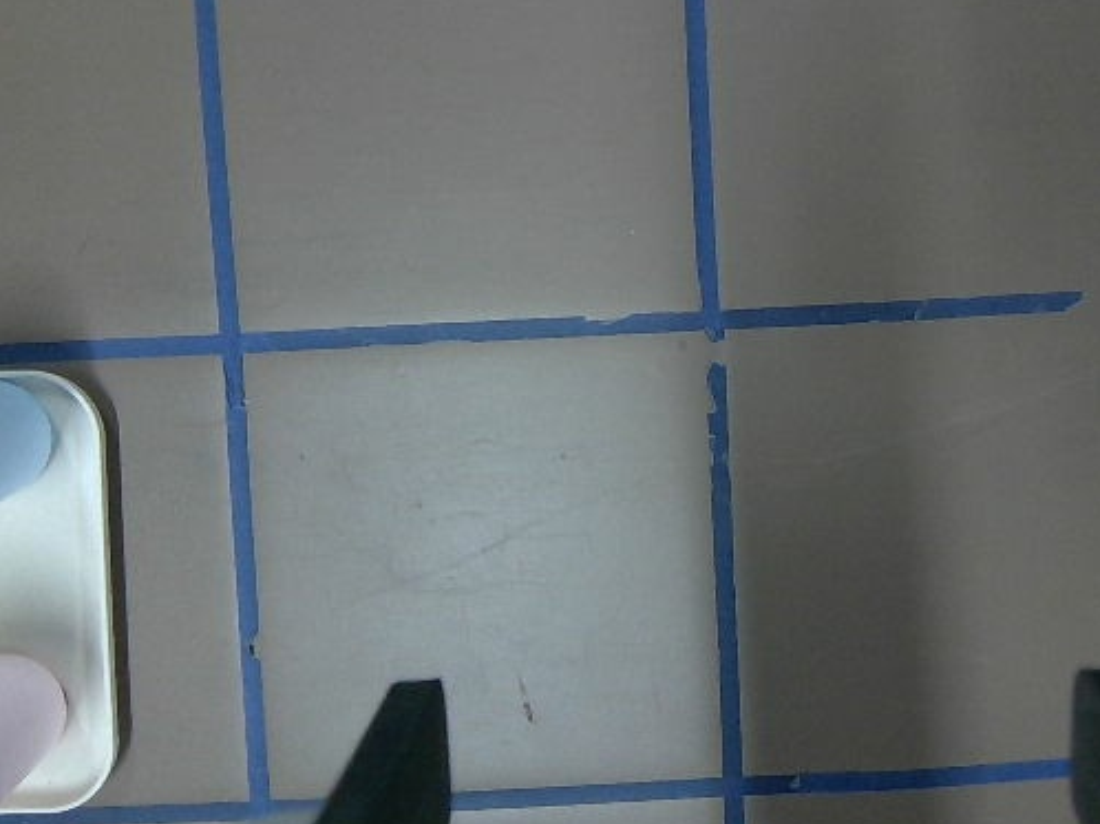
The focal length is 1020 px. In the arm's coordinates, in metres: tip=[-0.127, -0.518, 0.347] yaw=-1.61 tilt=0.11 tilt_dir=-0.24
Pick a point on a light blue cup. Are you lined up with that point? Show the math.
Light blue cup: pixel (3, 423)
Going straight down, the gripper lands at: (692, 439)
Gap right in the picture ≈ -0.315 m
Gap up in the picture ≈ 0.021 m
Picture right, in the arm's axes = (cos(yaw), sin(yaw)) = (cos(-1.61), sin(-1.61)) = (-0.039, -0.999)
Picture up, in the arm's axes = (-sin(yaw), cos(yaw)) = (0.999, -0.039)
Move = gap right × picture right + gap up × picture up = -0.315 × (-0.039, -0.999) + 0.021 × (0.999, -0.039) = (0.033, 0.314) m
Goal = tip + move = (-0.127, -0.518) + (0.033, 0.314) = (-0.094, -0.204) m
Length of the move = √(0.033² + 0.314²) = 0.316 m
Lined up (within 0.02 m)? 0.316 ≥ 0.02, so no
